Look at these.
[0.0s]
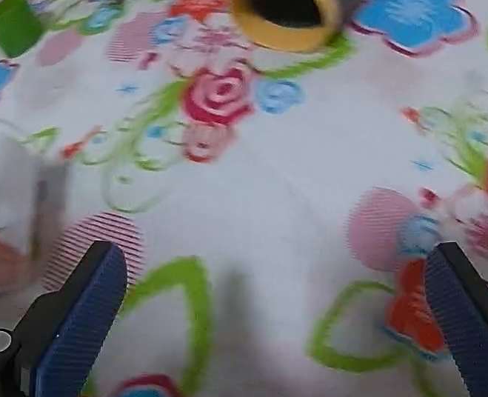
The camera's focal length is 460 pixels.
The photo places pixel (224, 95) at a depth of 0.261 meters.
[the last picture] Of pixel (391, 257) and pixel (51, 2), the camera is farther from pixel (51, 2).
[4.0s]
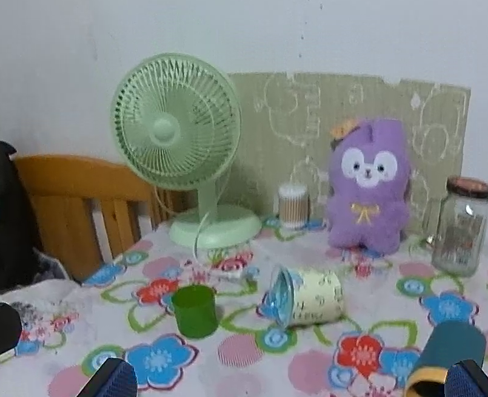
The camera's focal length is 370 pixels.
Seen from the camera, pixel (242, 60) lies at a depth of 0.692 meters.
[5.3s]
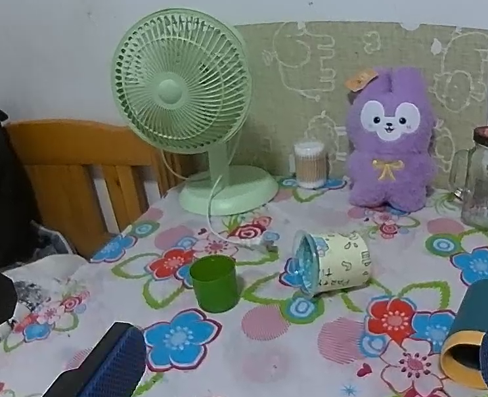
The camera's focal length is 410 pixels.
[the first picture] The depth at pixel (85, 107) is 0.298 meters.
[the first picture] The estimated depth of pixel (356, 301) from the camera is 0.171 meters.
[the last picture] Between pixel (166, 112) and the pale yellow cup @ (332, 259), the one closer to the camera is the pale yellow cup @ (332, 259).
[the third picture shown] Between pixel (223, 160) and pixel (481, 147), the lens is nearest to pixel (481, 147).
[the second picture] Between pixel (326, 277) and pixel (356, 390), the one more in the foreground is pixel (356, 390).
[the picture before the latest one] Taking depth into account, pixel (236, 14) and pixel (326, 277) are 0.527 meters apart.
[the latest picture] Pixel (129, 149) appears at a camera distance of 0.852 meters.
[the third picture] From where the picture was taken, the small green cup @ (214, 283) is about 0.426 meters away.
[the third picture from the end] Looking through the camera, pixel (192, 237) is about 0.212 meters away.
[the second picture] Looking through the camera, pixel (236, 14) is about 0.666 meters away.
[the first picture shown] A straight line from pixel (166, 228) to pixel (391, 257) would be 0.106 meters long.
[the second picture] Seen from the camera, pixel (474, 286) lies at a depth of 0.471 meters.
